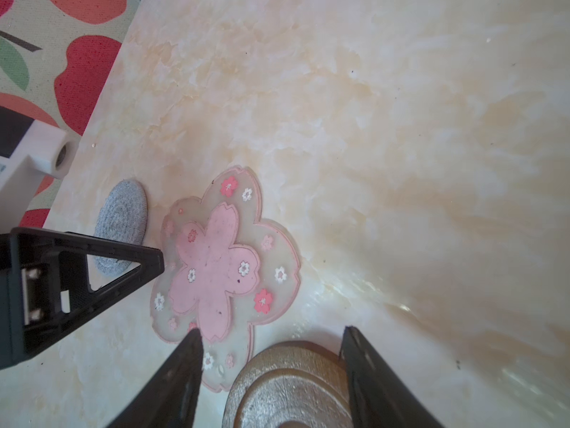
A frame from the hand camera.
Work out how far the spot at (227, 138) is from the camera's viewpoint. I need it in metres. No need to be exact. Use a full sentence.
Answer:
In this image, the depth of the spot at (227, 138) is roughly 0.22 metres.
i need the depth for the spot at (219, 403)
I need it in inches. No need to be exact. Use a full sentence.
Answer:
In camera coordinates, the spot at (219, 403) has a depth of 7 inches.
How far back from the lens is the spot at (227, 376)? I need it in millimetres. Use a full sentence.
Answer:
The spot at (227, 376) appears at a camera distance of 172 millimetres.
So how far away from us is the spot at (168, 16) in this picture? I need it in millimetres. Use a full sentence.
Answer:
The depth of the spot at (168, 16) is 326 millimetres.
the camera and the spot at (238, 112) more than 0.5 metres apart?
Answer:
no
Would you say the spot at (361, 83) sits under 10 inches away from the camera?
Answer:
yes
